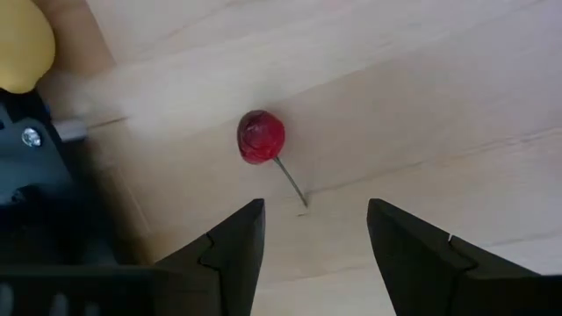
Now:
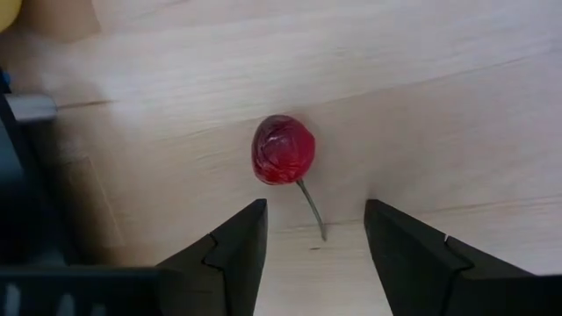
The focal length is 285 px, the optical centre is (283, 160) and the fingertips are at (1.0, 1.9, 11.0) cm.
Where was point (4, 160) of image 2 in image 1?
[57, 171]
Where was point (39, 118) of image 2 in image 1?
[76, 137]
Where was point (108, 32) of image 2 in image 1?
[122, 63]
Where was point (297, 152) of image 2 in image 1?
[270, 136]
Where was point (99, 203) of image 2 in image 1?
[128, 201]
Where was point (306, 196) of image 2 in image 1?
[283, 170]
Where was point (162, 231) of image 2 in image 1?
[180, 218]
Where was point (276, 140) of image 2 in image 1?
[252, 129]
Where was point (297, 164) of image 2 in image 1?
[271, 146]
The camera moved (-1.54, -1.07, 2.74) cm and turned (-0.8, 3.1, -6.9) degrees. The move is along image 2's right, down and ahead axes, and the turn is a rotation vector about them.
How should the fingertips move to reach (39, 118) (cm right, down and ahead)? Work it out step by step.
Match in image 1: (76, 137)
Lens distortion: small, but the parallax is too slight for a reliable depth
Estimated depth ≈ 11.8 cm
Right of the camera = (x − centre x) × depth / focal length = (39 − 283) × 11.8 / 285 = -10.1 cm
Down from the camera = (y − centre y) × depth / focal length = (118 − 160) × 11.8 / 285 = -1.7 cm
From the fingertips = (right, down, depth) − fingertips = (-10.1, -1.7, 11.8) − (1.0, 1.9, 11.0) = (-11.1, -3.6, 0.8) cm
Would the fingertips close on that exact spot? no
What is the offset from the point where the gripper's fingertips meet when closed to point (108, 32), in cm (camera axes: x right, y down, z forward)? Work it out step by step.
Match in image 1: (122, 63)
Lens distortion: small
Without the rotation = (122, 63) rotated by (0.8, -3.1, 6.9) degrees = (114, 35)
Parallax in x = 114 − 108 = 6 px, too small to triangulate
Estimated depth ≈ 11.1 cm
Right of the camera = (x − centre x) × depth / focal length = (108 − 283) × 11.1 / 285 = -6.8 cm
Down from the camera = (y − centre y) × depth / focal length = (32 − 160) × 11.1 / 285 = -5.0 cm
From the fingertips = (right, down, depth) − fingertips = (-6.8, -5.0, 11.1) − (1.0, 1.9, 11.0) = (-7.8, -6.9, 0.1) cm
Would the fingertips close on that exact spot? no
